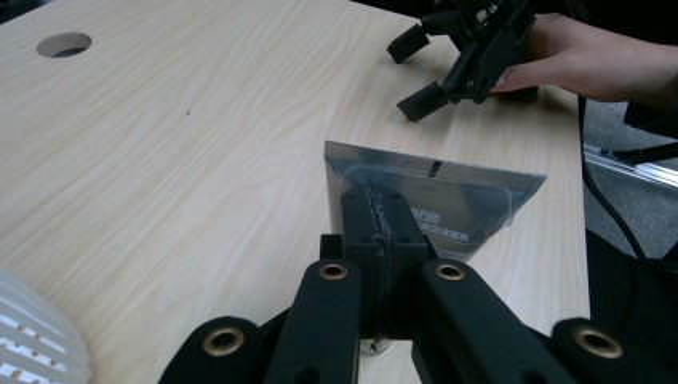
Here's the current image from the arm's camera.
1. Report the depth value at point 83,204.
About 24.4 cm.
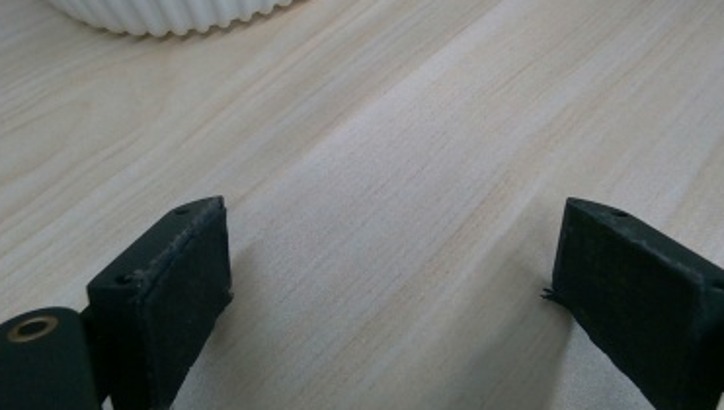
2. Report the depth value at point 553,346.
About 10.0 cm.
